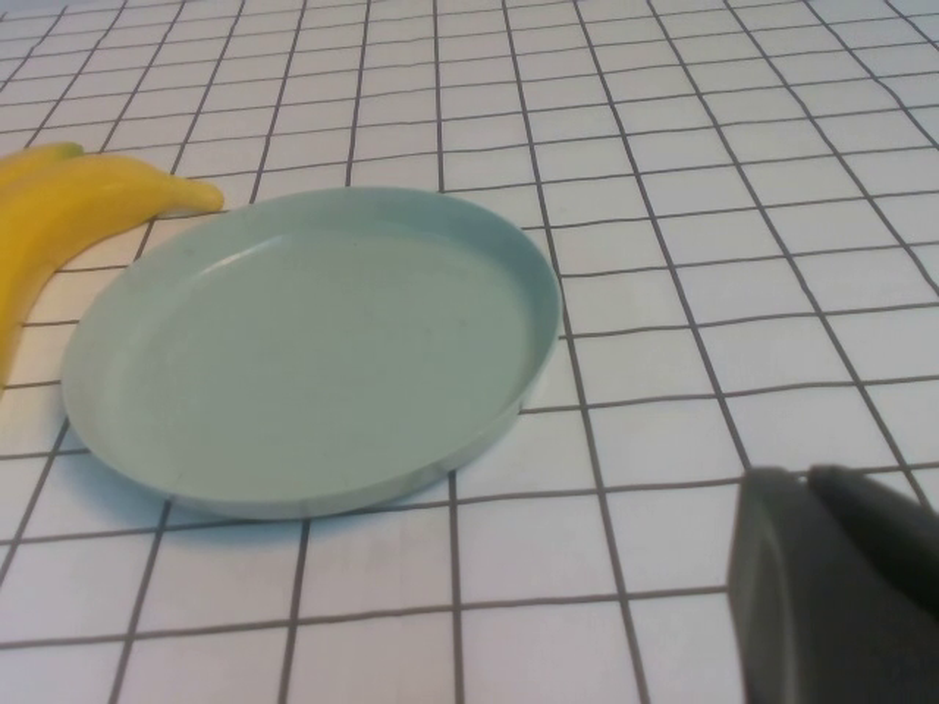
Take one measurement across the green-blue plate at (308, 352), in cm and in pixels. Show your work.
Actual span ≈ 18.7 cm
Opposite edges: (65, 403), (559, 305)
Span in the image = √((559 - 65)² + (403 - 305)²) = 504 px
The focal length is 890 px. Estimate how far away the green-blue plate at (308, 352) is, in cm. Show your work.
Depth = focal length · actual span / span in the image = 890 · 18.7 / 504 = 33.0 cm
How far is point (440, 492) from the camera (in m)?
0.301
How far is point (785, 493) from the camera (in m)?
0.106
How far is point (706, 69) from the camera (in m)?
0.518
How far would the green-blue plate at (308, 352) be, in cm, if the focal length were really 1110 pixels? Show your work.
Depth = focal length · actual span / span in the image = 1110 · 18.7 / 504 = 41.2 cm
